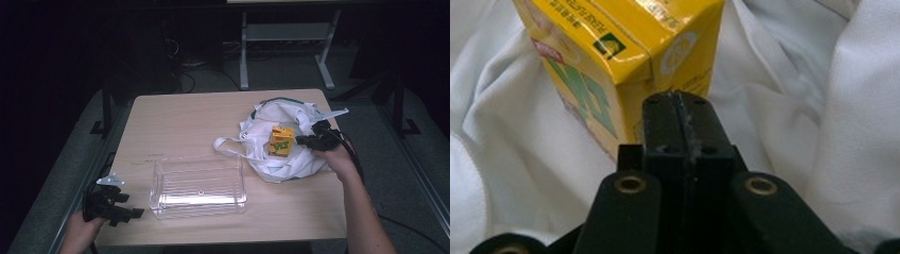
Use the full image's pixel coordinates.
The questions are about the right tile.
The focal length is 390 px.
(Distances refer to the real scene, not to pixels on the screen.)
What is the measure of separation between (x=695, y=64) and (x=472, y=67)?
13.6 cm

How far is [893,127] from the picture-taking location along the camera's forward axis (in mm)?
120

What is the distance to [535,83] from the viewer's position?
0.20 metres

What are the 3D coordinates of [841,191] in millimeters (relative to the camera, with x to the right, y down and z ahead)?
(52, 20, 130)

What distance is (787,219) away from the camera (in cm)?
6.5

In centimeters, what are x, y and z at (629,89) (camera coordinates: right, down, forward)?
(-1.1, -0.9, 8.8)

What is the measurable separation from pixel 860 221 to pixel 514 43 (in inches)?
6.30

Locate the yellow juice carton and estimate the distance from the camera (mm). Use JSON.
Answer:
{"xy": [604, 15], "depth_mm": 101}

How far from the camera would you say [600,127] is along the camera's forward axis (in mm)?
149

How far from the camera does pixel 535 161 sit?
0.621 feet

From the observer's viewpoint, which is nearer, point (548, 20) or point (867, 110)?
point (548, 20)

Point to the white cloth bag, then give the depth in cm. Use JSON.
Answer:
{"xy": [879, 58], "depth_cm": 12.6}

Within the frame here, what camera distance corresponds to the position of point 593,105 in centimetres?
11.8

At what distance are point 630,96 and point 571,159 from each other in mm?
114

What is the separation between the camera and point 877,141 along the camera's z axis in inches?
4.83

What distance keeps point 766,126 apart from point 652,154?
12.7cm

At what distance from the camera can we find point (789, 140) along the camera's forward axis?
0.18 m

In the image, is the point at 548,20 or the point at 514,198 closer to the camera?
the point at 548,20

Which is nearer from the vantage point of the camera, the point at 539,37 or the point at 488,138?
the point at 539,37
